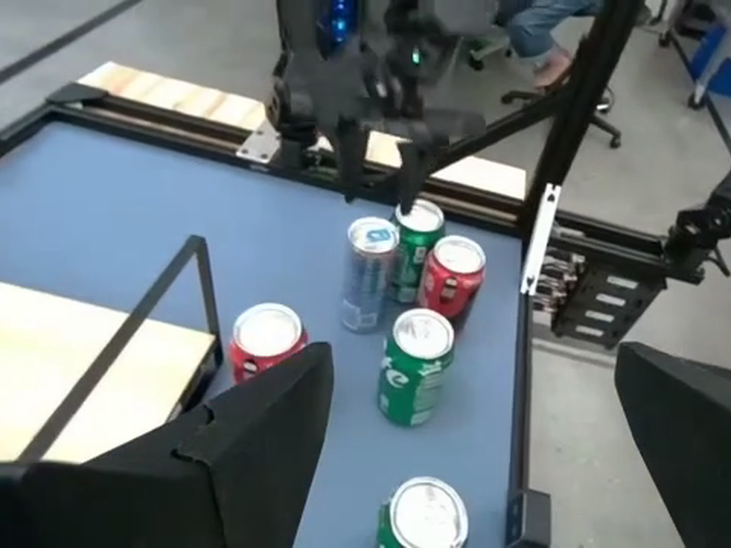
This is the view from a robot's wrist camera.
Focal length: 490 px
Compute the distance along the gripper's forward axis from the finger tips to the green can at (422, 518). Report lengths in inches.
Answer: 6.5 inches
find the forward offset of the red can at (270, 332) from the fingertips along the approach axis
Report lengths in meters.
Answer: 0.275 meters
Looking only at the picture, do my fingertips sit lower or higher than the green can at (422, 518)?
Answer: higher
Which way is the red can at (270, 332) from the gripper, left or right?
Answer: left
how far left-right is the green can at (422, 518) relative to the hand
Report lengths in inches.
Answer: left 0.6 inches
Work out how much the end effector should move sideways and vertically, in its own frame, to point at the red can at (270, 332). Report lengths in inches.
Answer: left 5.6 inches / down 5.0 inches
